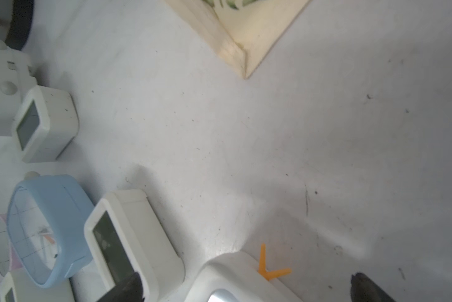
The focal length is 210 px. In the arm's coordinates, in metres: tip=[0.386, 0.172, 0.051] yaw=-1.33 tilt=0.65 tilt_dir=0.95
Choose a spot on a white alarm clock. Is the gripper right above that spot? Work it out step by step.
White alarm clock: pixel (129, 244)
Going straight down, the gripper lands at: (252, 280)
Error right in the picture ≈ -0.098 m
Error up in the picture ≈ -0.002 m
Picture right, in the arm's axes = (cos(yaw), sin(yaw)) = (cos(-1.33), sin(-1.33)) = (0.238, -0.971)
Picture up, in the arm's axes = (-sin(yaw), cos(yaw)) = (0.971, 0.238)
Move = error right * picture right + error up * picture up = -0.098 * (0.238, -0.971) + (-0.002) * (0.971, 0.238) = (-0.025, 0.095) m
Goal = tip + move = (0.386, 0.172) + (-0.025, 0.095) = (0.361, 0.267) m
Length of the move = sqrt((-0.025)^2 + 0.095^2) = 0.098 m
Lined up (within 0.02 m)? 0.098 >= 0.02, so no
